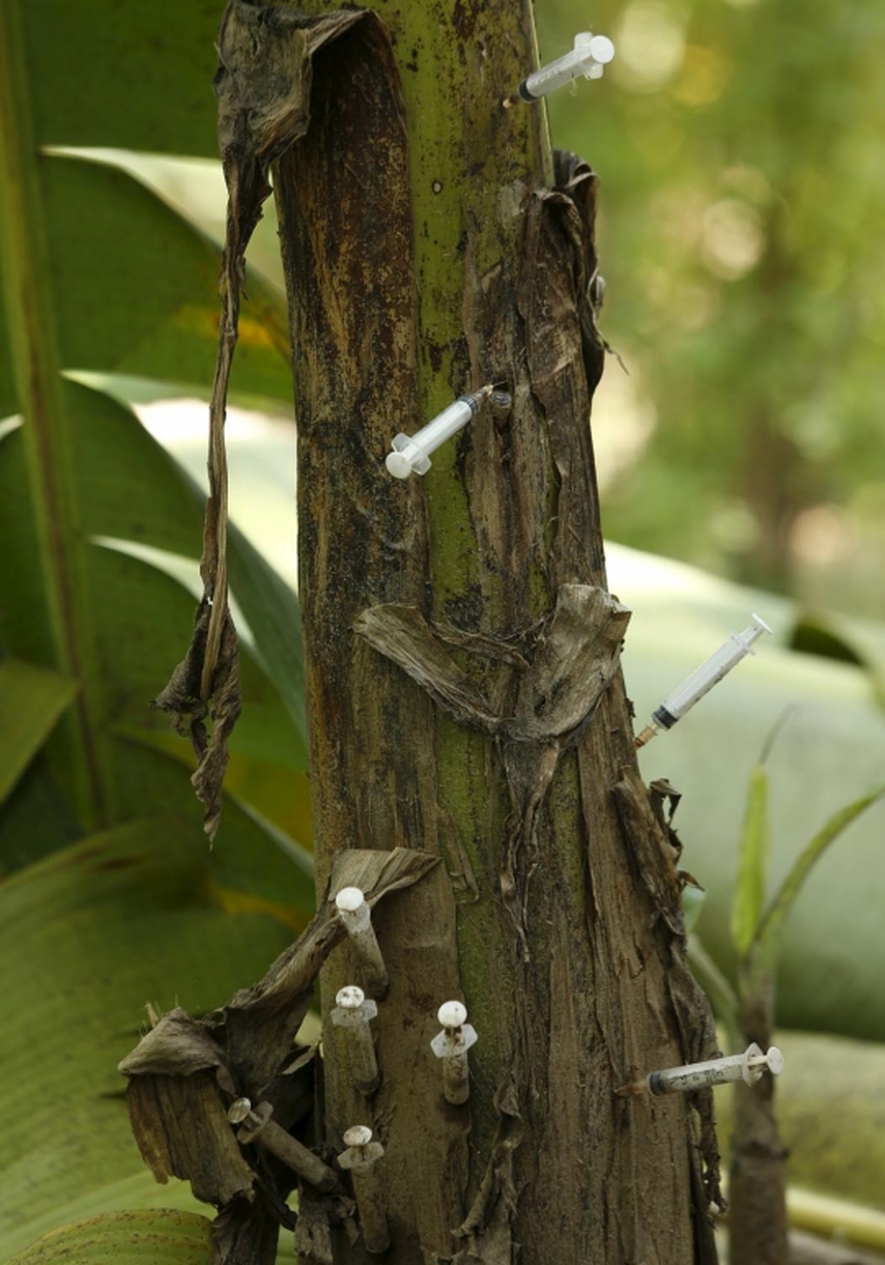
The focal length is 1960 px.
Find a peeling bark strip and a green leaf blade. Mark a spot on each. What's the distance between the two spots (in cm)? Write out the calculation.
Peeling bark strip: pixel (535, 703), depth ~ 110.3 cm
Green leaf blade: pixel (751, 864), depth ~ 136.3 cm
Offset in the image plane ~ 20.3 cm
Depth offset = 136.3 - 110.3 = 26.0 cm
Distance = sqrt(offset in the image plane**2 + depth offset**2) = sqrt(20.3**2 + 26.0**2) = 33.0 cm
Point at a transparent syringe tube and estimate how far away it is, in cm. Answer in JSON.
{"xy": [703, 679], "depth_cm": 117.2}
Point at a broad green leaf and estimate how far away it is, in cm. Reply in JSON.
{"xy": [148, 276], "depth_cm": 150.5}
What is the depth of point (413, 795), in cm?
112.1
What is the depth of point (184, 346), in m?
1.534
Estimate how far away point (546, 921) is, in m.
1.118
